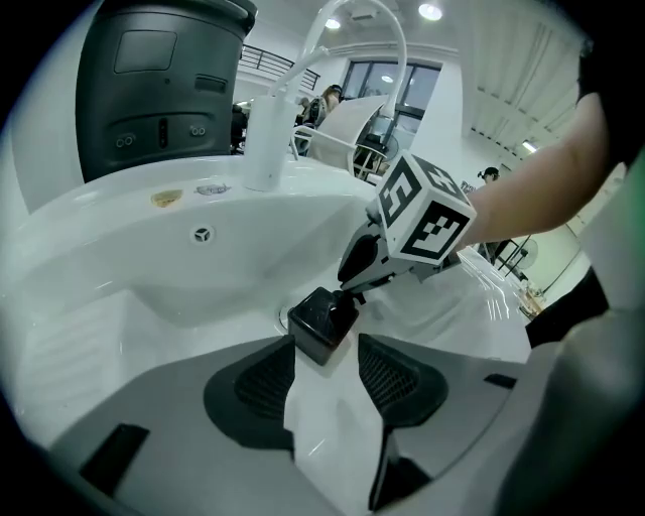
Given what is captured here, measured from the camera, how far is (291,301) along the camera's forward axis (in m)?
0.26

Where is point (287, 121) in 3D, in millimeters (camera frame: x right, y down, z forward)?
(-43, -161, 137)

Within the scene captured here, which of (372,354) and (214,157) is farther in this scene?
(214,157)

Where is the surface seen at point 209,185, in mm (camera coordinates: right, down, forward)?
(-146, -95, 154)

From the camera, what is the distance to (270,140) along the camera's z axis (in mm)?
142

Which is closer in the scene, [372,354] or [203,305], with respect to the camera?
[372,354]

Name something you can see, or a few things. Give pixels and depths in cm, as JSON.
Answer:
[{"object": "bottle", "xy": [324, 318], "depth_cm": 18.8}, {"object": "white faucet", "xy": [265, 140], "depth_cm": 14.0}]

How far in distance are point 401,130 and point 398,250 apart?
5996mm

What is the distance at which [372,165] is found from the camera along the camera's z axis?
235.8cm

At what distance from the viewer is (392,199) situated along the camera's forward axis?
0.13 meters

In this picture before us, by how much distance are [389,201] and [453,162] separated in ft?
16.93

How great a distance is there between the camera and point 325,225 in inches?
10.97

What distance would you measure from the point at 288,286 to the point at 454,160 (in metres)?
5.24

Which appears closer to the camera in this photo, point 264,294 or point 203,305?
point 203,305

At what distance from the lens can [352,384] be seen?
0.600 feet

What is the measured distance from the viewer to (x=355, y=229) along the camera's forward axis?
331 mm

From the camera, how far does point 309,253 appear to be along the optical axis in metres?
0.29

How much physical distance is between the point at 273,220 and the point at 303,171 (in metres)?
0.15
